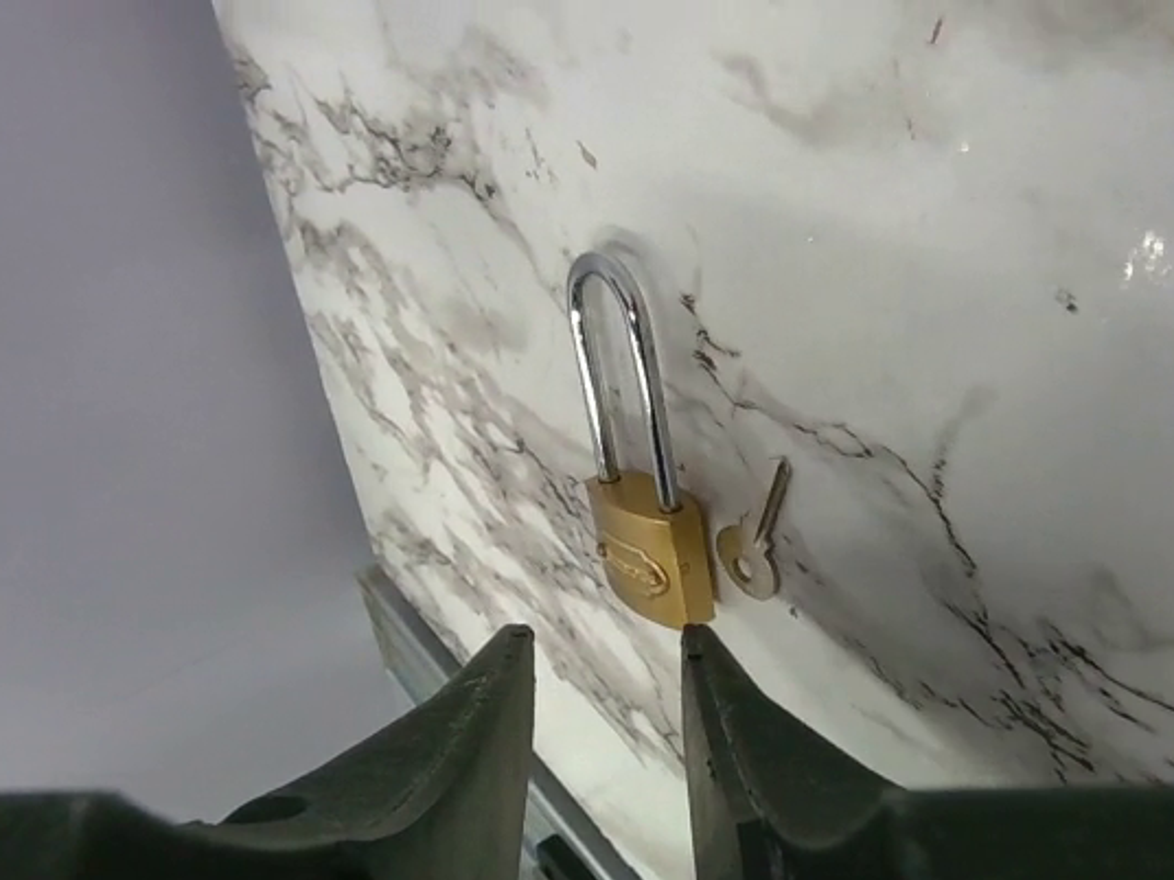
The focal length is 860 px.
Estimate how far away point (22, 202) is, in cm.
30.9
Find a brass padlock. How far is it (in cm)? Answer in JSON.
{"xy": [649, 524], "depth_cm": 16.6}
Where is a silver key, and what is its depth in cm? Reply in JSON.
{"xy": [741, 546], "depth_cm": 16.2}
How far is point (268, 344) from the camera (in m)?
0.387
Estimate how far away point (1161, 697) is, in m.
0.103
